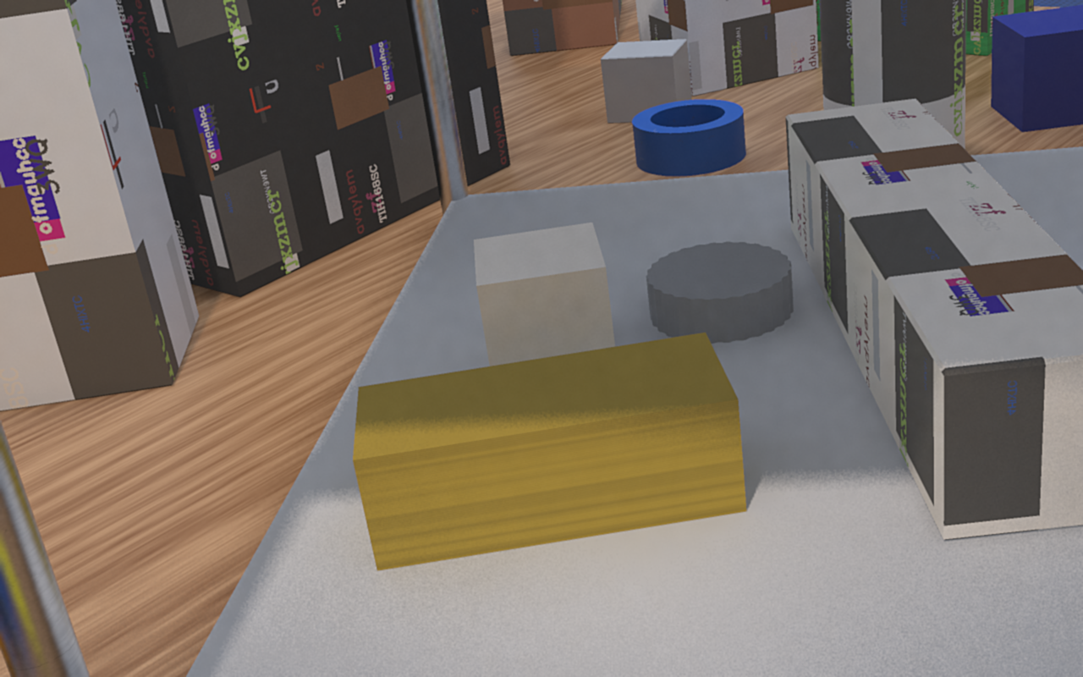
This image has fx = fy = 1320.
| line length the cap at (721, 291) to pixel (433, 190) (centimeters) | 21.9 |
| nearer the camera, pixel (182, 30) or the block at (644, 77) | pixel (182, 30) |
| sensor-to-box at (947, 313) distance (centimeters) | 28.1 |
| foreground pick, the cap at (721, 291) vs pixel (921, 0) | cap at (721, 291) |
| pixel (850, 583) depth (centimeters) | 26.7 |
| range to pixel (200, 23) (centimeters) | 45.7 |
